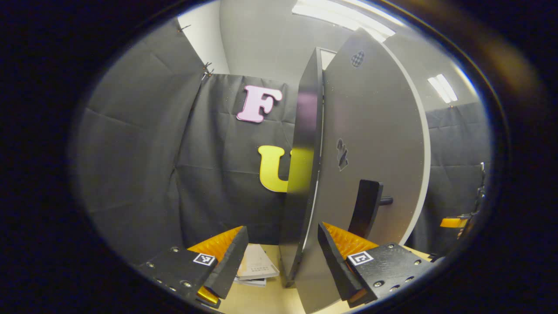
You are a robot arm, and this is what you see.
whats closer to the camera the spot at (335, 148) or the spot at (348, 251)
The spot at (348, 251)

Please report the distance between the lens and the spot at (246, 183). In centimeters, please.
85.5 cm

The spot at (237, 230) or the spot at (350, 131): which one is farther away from the camera?
The spot at (350, 131)

What depth does the camera see the spot at (204, 99) at? In centimeters, please.
85.2 cm

how far apart the spot at (335, 148) and the spot at (237, 230)
In centimeters, please.
27.1 cm

